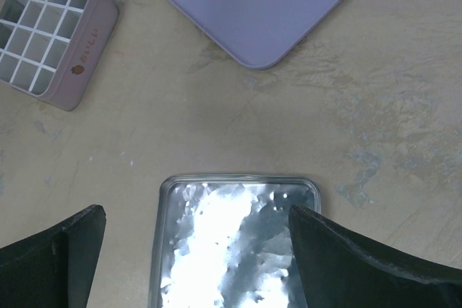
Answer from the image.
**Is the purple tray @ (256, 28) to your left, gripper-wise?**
no

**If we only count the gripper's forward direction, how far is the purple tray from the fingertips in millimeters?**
around 301 millimetres

